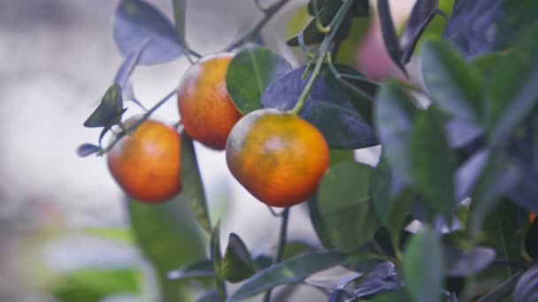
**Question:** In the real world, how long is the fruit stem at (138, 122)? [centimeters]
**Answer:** 5.0

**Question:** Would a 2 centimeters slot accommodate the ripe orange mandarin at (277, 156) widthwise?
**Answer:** No

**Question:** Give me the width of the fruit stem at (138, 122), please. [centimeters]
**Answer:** 0.2

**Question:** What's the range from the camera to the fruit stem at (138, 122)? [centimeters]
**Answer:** 50.8

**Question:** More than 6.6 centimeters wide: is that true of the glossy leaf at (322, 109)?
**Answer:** No

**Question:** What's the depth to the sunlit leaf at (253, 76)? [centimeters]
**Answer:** 45.6

